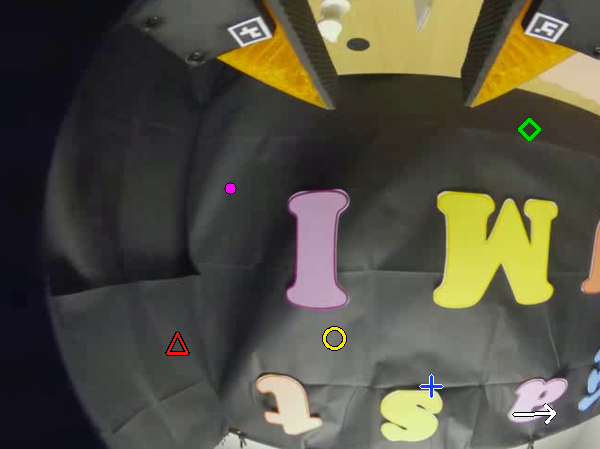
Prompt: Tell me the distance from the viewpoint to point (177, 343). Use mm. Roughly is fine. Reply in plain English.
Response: Roughly 949 mm.

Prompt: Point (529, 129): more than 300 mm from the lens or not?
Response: Yep.

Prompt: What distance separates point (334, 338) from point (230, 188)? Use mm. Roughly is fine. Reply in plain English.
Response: approx 560 mm

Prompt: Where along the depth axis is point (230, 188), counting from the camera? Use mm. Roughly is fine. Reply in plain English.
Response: It's roughly 887 mm from the lens.

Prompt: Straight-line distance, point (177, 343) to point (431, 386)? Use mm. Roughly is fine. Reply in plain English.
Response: 846 mm or so.

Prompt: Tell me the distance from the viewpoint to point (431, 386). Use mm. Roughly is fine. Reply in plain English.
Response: Looks like 752 mm.

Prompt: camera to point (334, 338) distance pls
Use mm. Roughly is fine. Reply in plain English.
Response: Roughly 802 mm.

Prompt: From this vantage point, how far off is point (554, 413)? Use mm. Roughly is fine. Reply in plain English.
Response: Depth: 651 mm.

